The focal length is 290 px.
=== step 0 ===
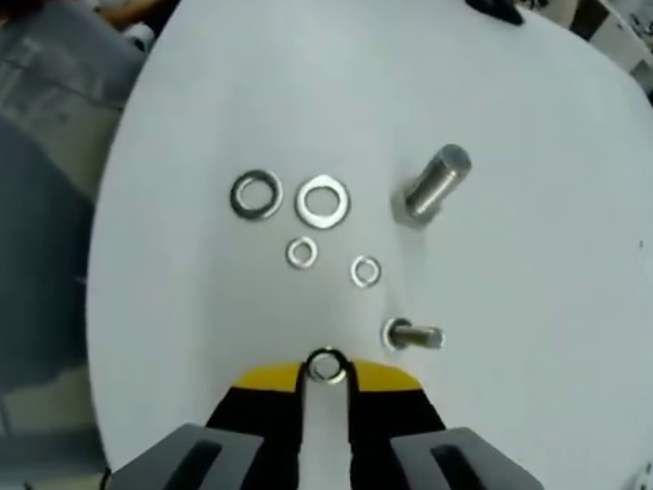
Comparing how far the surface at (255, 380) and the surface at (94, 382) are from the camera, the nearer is the surface at (255, 380).
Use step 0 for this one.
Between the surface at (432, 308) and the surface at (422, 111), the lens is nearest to the surface at (432, 308).
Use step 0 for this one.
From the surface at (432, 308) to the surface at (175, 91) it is 10.5 inches.
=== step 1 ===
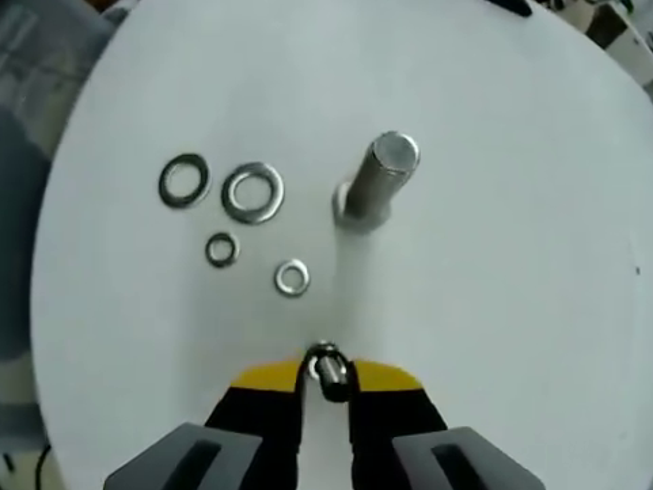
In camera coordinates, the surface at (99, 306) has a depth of 5.2 inches.
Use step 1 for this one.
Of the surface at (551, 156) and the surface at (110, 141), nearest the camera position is the surface at (110, 141).
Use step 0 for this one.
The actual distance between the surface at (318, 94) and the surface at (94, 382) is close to 11.1 inches.
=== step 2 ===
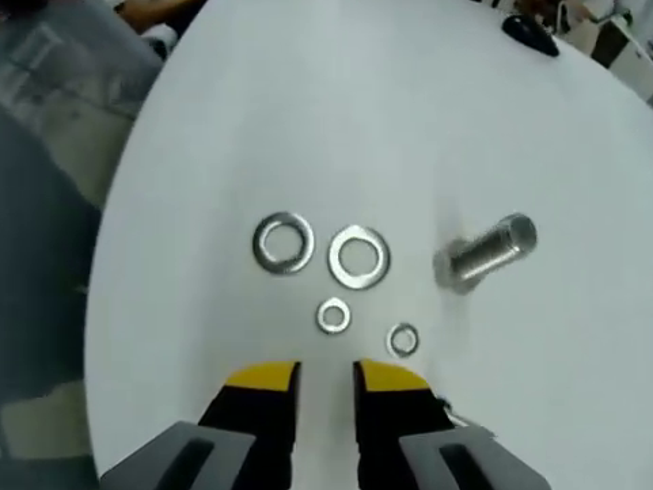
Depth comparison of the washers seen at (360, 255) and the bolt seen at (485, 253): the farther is the washers.
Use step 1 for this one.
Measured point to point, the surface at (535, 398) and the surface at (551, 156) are 7.6 inches apart.
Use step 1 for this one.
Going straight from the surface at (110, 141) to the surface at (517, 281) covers 11.5 inches.
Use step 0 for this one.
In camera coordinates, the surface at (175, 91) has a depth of 8.0 inches.
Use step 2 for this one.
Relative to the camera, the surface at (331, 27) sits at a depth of 8.8 inches.
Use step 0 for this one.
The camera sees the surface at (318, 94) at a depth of 8.0 inches.
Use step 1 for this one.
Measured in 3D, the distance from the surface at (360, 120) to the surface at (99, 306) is 7.8 inches.
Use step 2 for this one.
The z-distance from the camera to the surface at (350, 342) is 5.7 inches.
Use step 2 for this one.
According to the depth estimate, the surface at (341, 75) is 7.9 inches from the camera.
